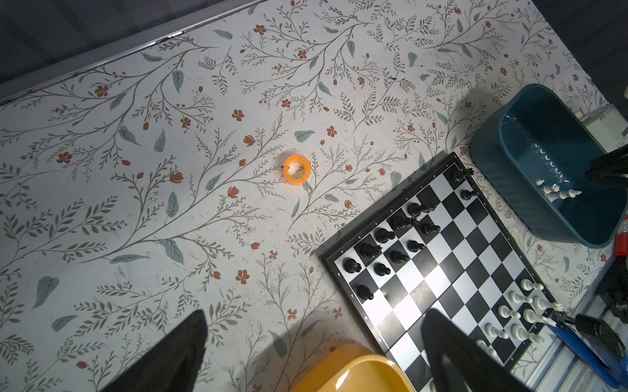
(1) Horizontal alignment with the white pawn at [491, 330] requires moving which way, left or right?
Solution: Right
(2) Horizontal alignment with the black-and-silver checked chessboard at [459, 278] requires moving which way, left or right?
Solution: Right
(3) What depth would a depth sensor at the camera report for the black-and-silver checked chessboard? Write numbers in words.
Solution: Thirty-three centimetres
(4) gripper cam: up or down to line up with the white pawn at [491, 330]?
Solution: Down
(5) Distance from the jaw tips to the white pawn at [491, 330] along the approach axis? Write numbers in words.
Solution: Fourteen centimetres
